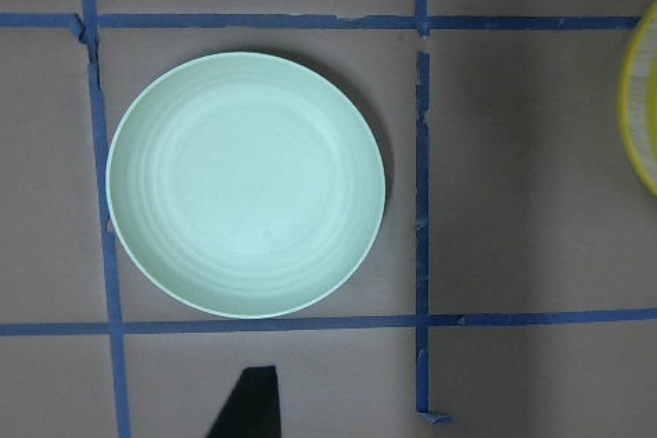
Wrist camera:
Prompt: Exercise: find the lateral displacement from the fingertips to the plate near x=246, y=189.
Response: From here, 15 cm left.

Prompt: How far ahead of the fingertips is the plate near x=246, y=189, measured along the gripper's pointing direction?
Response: The plate near x=246, y=189 is 33 cm ahead.

